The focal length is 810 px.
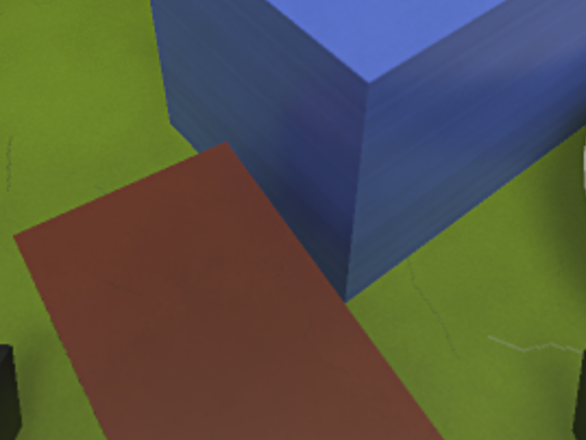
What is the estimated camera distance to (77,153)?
17.3 centimetres

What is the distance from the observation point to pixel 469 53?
0.389 feet

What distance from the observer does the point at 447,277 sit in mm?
155

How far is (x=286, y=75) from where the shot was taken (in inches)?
4.81

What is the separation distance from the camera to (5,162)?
0.171 m

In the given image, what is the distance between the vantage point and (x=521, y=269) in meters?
0.157
